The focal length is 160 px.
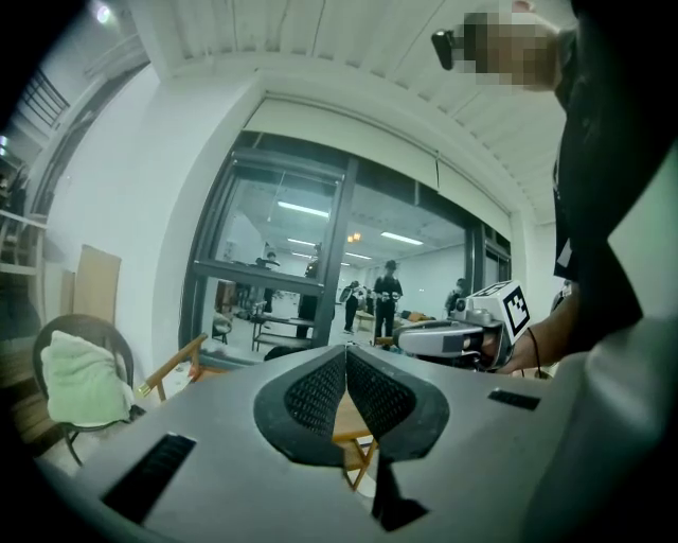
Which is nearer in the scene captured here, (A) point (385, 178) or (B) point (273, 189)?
(B) point (273, 189)

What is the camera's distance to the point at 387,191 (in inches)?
58.54

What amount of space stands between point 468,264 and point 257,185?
7.866 feet

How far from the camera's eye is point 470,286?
63.19 inches

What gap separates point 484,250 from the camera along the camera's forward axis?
155.5 centimetres

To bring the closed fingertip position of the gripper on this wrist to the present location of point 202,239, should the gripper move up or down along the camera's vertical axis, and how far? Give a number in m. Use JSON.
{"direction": "up", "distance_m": 0.250}

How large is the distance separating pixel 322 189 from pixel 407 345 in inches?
48.86

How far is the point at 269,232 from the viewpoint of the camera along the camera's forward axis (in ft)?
3.776

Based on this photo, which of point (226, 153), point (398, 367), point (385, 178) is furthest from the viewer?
point (385, 178)

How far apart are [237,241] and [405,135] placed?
179.1 centimetres

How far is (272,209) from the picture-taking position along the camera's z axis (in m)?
1.164

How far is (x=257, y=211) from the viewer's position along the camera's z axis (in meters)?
1.136

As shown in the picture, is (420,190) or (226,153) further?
(420,190)

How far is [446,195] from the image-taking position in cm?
133.7

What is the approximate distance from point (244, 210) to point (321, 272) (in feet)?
2.668

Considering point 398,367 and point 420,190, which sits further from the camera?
point 420,190

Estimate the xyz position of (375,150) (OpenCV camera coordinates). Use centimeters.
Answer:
(27.2, -101.2, 114.6)

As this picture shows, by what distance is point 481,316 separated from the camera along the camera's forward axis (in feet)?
0.517

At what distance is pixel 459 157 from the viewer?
4.331 feet

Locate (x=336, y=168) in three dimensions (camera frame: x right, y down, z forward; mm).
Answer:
(-52, -776, 1091)

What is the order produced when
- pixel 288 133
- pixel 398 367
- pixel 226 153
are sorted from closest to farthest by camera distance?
pixel 398 367 → pixel 226 153 → pixel 288 133

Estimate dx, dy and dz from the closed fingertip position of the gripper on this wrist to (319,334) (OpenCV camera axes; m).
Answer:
(-0.156, 0.350, 0.841)

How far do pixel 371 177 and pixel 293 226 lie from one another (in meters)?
0.891

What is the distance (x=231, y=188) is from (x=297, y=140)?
61.4cm

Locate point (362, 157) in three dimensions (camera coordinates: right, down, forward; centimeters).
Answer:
(15.6, -89.6, 111.0)

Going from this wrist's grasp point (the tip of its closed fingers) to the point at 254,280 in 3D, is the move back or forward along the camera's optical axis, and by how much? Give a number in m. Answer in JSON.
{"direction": "forward", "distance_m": 0.787}

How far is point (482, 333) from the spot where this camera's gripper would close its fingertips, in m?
0.159
